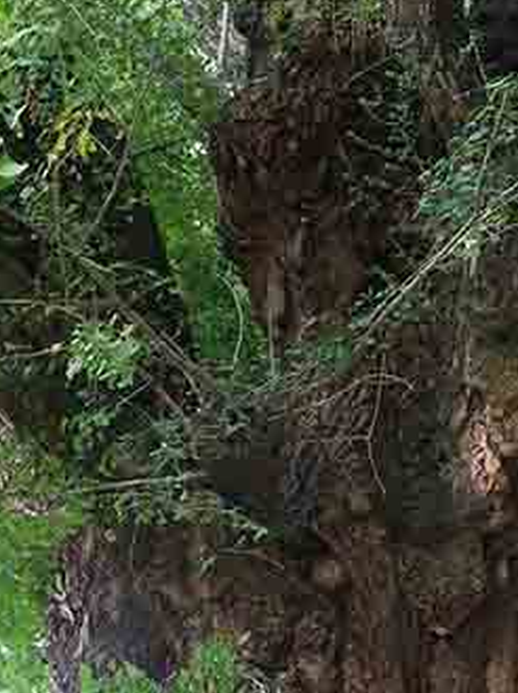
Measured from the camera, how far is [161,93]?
352 cm

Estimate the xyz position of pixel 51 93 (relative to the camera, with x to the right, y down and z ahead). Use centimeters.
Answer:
(-52, -63, 327)

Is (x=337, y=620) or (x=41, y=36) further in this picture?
(x=337, y=620)

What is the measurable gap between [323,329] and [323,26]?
0.95m

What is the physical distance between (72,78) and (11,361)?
874 millimetres

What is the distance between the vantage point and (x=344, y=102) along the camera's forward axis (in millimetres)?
3942

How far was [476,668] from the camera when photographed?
334 cm

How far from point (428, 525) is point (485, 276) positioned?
2.31 feet

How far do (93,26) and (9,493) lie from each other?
1232 mm

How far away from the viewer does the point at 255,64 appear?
404cm

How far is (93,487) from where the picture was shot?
127 inches

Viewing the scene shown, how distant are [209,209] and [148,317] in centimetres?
105

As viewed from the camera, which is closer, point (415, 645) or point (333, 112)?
point (415, 645)

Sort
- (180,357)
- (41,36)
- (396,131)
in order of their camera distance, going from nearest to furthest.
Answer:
1. (41,36)
2. (180,357)
3. (396,131)

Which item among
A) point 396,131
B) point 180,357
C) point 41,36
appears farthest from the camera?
point 396,131

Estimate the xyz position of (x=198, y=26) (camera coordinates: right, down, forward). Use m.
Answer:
(-0.19, -1.02, 4.11)

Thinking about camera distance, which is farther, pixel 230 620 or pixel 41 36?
pixel 230 620

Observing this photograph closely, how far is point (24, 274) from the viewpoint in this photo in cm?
346

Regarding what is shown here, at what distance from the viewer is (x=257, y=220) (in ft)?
13.1

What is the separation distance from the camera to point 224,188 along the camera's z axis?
398 cm

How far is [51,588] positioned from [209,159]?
138 centimetres

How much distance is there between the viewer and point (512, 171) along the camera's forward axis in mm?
3318

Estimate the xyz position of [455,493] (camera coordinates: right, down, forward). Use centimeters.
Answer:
(52, 39, 339)
